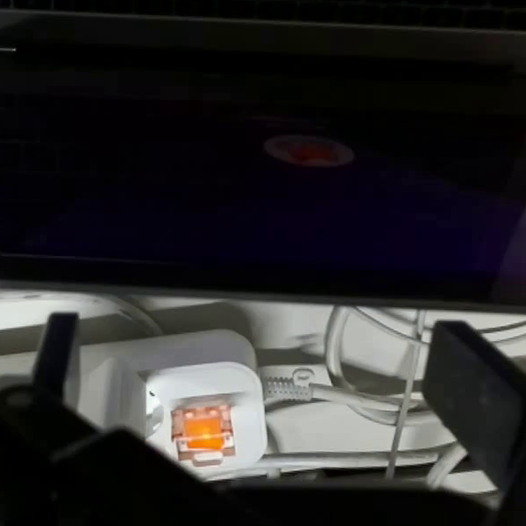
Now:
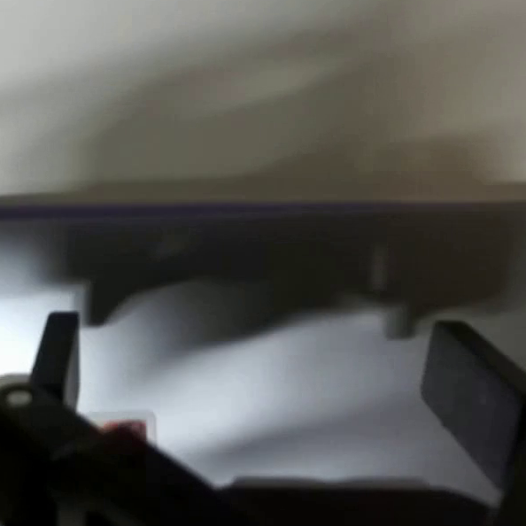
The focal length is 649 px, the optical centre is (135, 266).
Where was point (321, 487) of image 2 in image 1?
on the gripper
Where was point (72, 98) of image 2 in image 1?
out of view
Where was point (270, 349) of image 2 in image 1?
out of view
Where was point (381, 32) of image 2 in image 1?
out of view
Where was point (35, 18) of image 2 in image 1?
out of view
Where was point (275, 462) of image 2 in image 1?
out of view
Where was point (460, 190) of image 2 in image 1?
out of view
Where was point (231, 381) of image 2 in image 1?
out of view
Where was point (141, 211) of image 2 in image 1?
out of view
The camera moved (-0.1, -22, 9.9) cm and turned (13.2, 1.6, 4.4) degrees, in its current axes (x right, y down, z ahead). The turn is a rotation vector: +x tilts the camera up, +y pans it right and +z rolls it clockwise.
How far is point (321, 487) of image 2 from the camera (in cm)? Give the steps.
Same point in image 1: it moves with the camera, so can't triangulate
Depth ~ 9.7 cm
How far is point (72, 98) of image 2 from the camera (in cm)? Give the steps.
Same point in image 1: out of view, so can't triangulate
Depth ~ 17.8 cm
